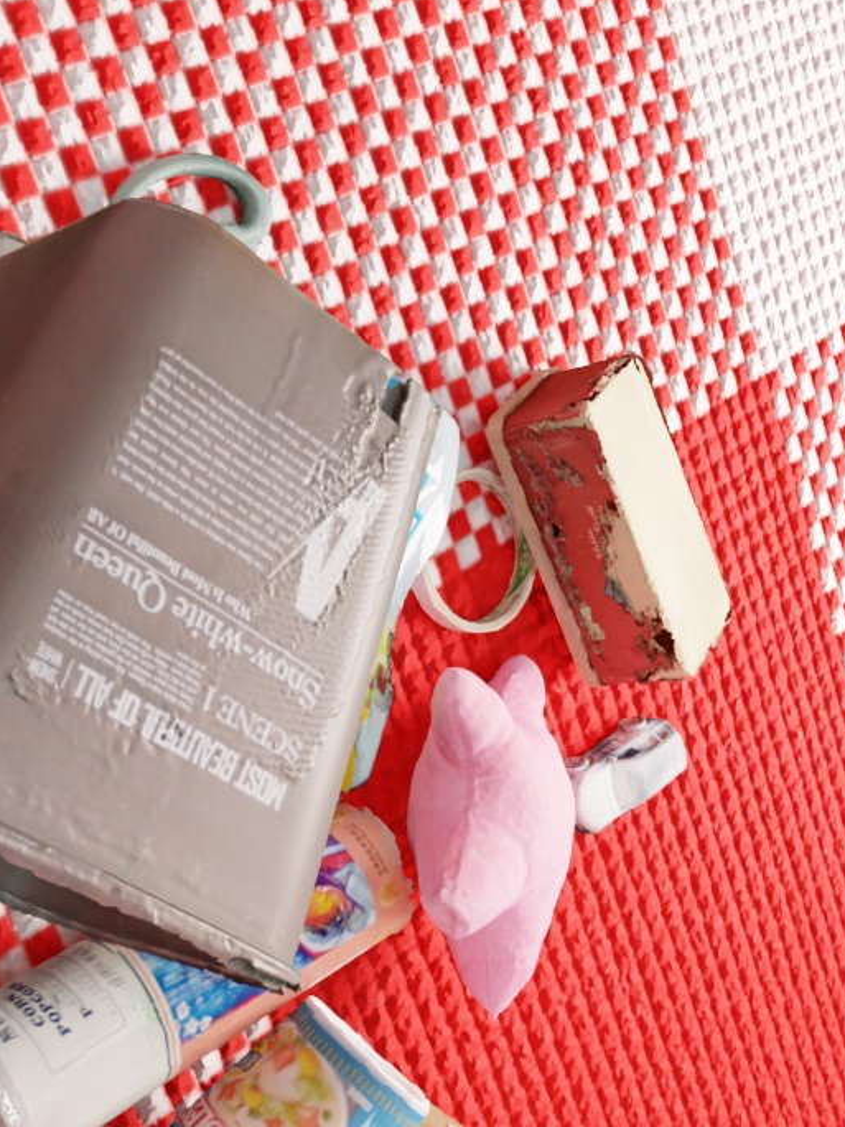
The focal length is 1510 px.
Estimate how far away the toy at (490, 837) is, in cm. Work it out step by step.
Opposite edges: (451, 667), (511, 1003)
Real span ~ 16.5 cm
Span in the image = sqrt((511 - 451)**2 + (1003 - 667)**2) = 341 px
Depth = focal length * real span / span in the image = 1510 * 16.5 / 341 = 73.1 cm
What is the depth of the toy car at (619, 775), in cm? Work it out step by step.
Opposite edges: (576, 816), (683, 738)
Real span ~ 7.4 cm
Span in the image = sqrt((683 - 576)**2 + (816 - 738)**2) = 132 px
Depth = focal length * real span / span in the image = 1510 * 7.4 / 132 = 84.7 cm
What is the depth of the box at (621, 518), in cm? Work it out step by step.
Opposite edges: (551, 370), (666, 680)
Real span ~ 17.7 cm
Span in the image = sqrt((666 - 551)**2 + (680 - 370)**2) = 331 px
Depth = focal length * real span / span in the image = 1510 * 17.7 / 331 = 80.7 cm
